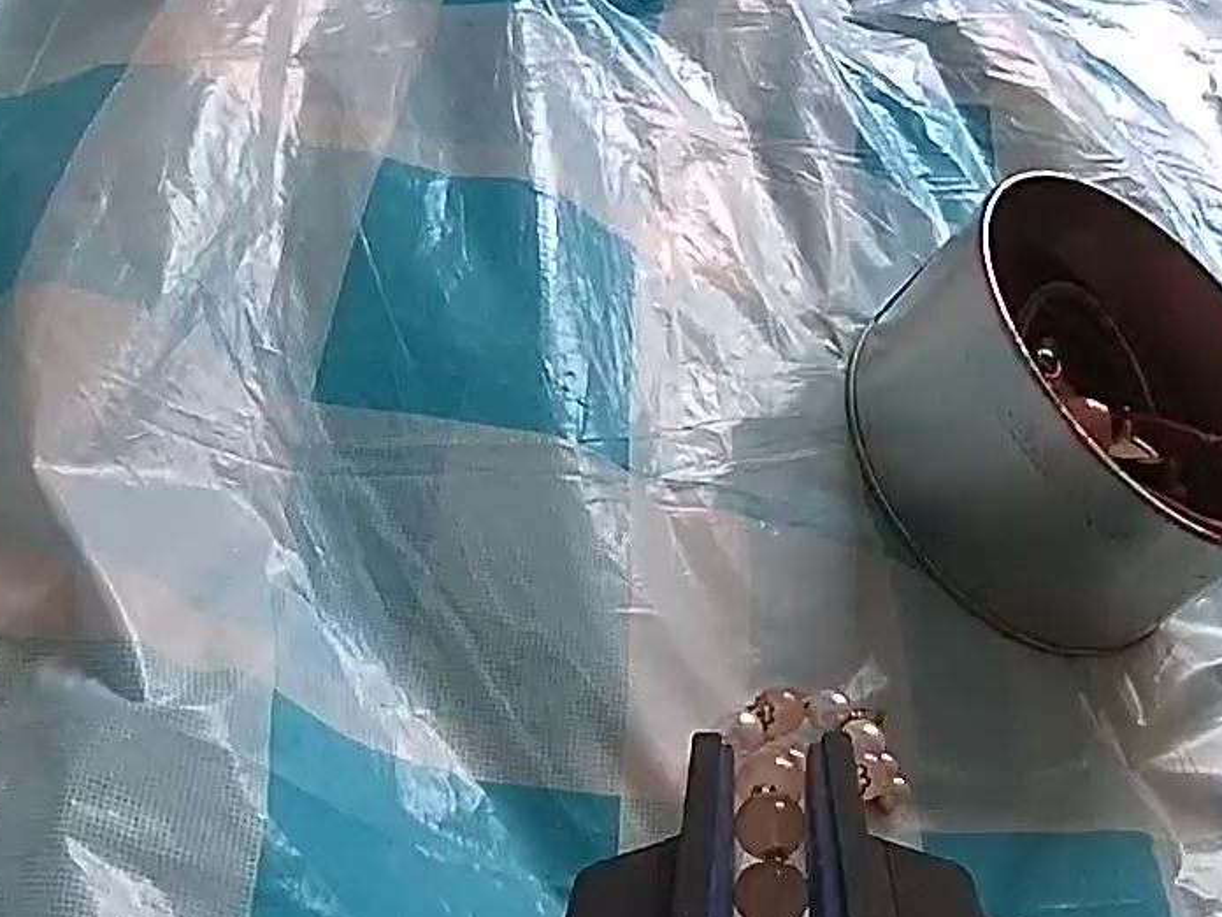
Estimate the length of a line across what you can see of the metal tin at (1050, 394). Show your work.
True span ≈ 8.5 cm
Opposite edges: (940, 249), (1198, 590)
Span in pixels = sqrt((1198 - 940)^2 + (590 - 249)^2) = 428 px
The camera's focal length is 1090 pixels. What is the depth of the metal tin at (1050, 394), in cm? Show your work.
Depth = focal length * true span / span in pixels = 1090 * 8.5 / 428 = 21.6 cm
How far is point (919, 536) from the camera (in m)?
0.22
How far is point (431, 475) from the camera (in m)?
0.17
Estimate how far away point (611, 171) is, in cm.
21.7
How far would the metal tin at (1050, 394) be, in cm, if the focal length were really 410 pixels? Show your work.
Depth = focal length * true span / span in pixels = 410 * 8.5 / 428 = 8.1 cm
